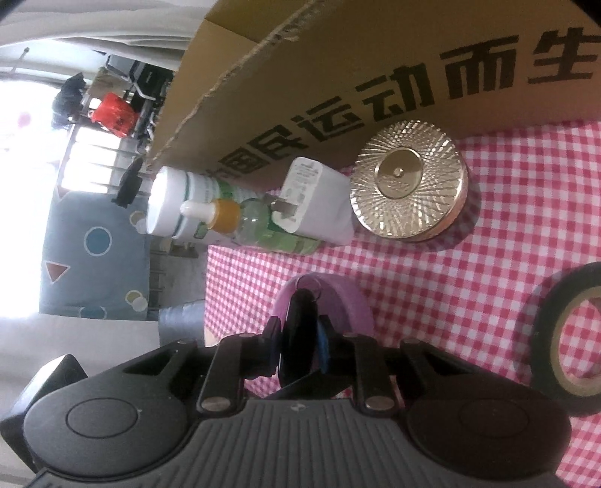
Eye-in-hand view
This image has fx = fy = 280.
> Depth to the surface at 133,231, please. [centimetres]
Approximately 182.6 centimetres.
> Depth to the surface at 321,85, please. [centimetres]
Approximately 10.1 centimetres.
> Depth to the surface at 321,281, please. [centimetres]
Approximately 15.2 centimetres.
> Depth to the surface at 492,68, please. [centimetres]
Approximately 6.8 centimetres.
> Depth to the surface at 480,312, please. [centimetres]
Approximately 11.5 centimetres.
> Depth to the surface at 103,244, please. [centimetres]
Approximately 165.2 centimetres.
